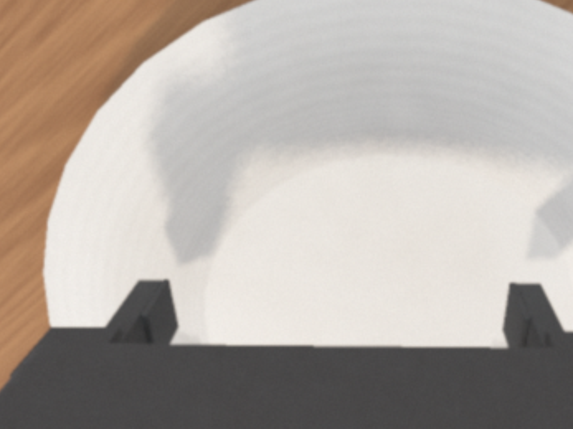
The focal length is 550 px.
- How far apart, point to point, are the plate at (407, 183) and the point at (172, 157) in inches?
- The direct distance between the plate at (407, 183) and the point at (172, 157) works out to 2.6 inches.
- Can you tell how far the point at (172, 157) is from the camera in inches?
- The camera sees the point at (172, 157) at a depth of 6.2 inches.
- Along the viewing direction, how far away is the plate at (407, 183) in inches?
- The z-distance from the camera to the plate at (407, 183) is 6.2 inches.
